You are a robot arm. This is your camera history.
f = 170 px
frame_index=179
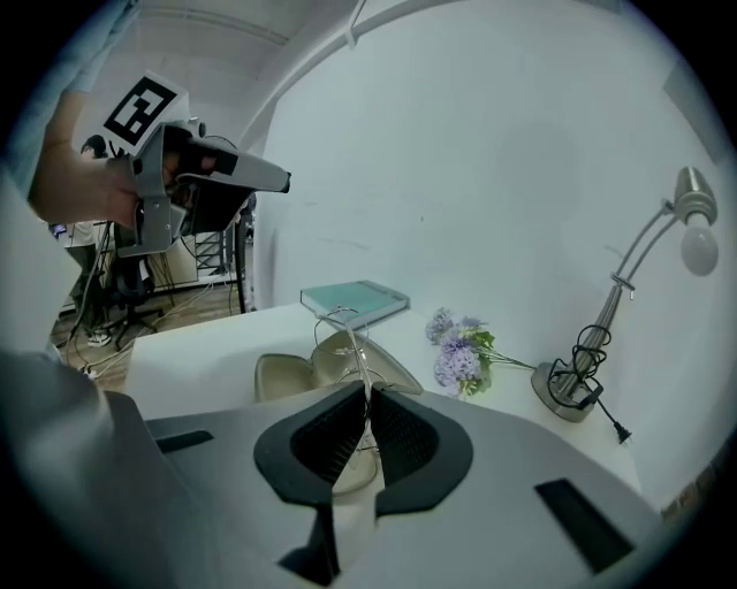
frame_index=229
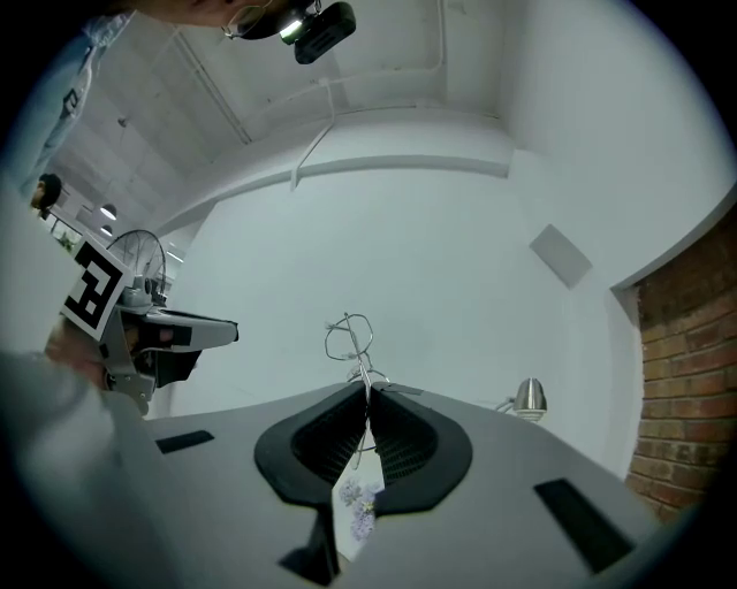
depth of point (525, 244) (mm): 528
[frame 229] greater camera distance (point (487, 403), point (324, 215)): point (324, 215)
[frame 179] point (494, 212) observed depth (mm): 313
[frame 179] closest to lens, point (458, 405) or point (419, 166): point (458, 405)
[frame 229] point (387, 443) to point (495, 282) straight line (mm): 602
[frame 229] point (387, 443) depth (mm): 84
